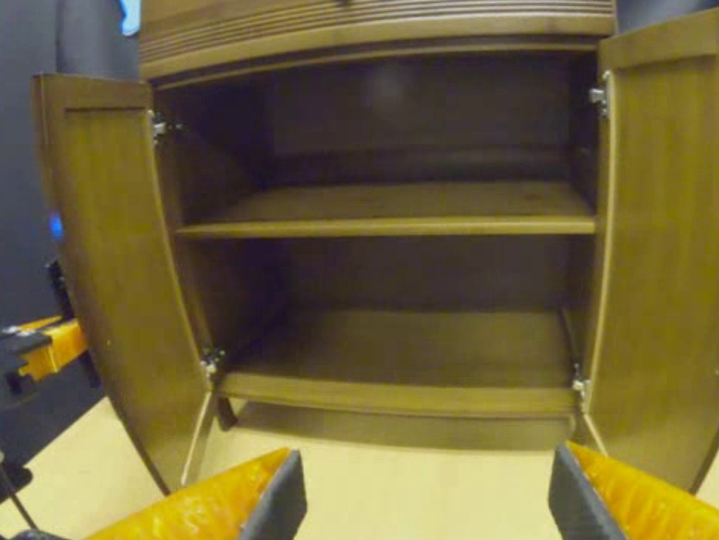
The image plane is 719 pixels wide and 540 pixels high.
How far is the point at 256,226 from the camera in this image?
589 mm

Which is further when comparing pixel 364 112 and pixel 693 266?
pixel 364 112

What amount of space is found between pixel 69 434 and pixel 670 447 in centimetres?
91.3

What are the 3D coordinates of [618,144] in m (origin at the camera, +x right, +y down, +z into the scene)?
(0.252, -0.141, 0.418)

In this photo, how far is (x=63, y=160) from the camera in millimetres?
367

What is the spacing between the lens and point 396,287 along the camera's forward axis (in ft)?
3.156

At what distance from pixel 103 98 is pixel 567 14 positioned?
1.568 ft

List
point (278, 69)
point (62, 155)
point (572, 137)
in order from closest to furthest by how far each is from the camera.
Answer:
point (62, 155) → point (278, 69) → point (572, 137)

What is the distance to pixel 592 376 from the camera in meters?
0.541

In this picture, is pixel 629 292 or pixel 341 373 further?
pixel 341 373

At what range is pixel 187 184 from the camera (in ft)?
2.095

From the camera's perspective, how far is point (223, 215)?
2.213 ft

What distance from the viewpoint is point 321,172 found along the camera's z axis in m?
0.890

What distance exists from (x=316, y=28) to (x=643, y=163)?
36.6cm

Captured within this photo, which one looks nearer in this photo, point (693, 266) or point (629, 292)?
point (693, 266)

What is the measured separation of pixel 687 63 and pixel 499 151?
1.800 ft

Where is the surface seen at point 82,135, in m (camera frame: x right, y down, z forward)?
(-0.266, -0.139, 0.391)

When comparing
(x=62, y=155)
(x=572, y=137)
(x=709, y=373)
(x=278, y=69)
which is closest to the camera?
(x=709, y=373)

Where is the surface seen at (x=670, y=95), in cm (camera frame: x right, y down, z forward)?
(23.0, -15.1, 29.2)

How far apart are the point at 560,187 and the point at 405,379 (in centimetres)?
40.2

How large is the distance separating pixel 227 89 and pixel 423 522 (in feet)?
2.504

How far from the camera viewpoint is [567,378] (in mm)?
660

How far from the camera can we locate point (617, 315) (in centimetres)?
46.0
